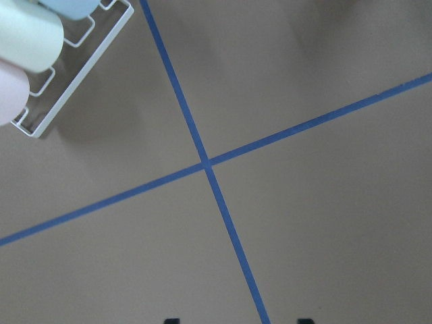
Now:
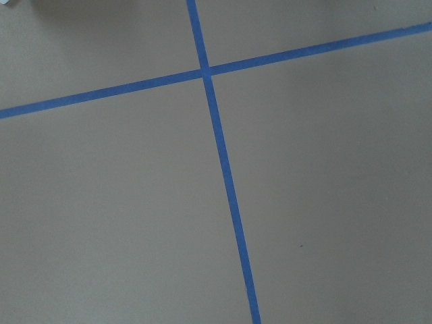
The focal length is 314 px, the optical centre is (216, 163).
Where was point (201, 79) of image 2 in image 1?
[203, 170]
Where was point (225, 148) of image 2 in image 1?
[233, 227]
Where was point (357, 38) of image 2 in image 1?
[335, 111]
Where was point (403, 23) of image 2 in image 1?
[376, 90]
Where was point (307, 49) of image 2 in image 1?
[292, 129]
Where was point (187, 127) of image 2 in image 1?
[198, 214]
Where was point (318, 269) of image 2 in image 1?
out of view
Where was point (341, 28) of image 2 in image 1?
[319, 105]
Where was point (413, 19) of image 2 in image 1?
[385, 84]
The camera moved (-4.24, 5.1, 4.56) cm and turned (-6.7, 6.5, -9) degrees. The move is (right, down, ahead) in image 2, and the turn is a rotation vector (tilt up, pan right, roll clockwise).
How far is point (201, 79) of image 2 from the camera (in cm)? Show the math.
Same point in image 1: (203, 170)
Lens distortion: small
Corrected for the turn = (203, 170) rotated by (6.7, -6.5, 9) degrees = (169, 128)
Shift in y = 128 - 79 = 49 px
Pixels from centre = 128 - 163 = -35 px
Depth = (focal length * move down - pixels from centre * move ahead) / shift = (314 * 5.1 - (-35) * 4.56) / 49 = (1601.4 - (-159.6)) / 49 = 1761 / 49 = 35.9 cm
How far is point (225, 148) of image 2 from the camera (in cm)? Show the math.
Same point in image 1: (233, 227)
Lens distortion: small
Corrected for the turn = (233, 227) rotated by (6.7, -6.5, 9) degrees = (190, 189)
Shift in y = 189 - 148 = 41 px
Pixels from centre = 189 - 163 = 26 px
Depth = (focal length * move down - pixels from centre * move ahead) / shift = (314 * 5.1 - 26 * 4.56) / 41 = (1601.4 - 118.56) / 41 = 1482.84 / 41 = 36.2 cm
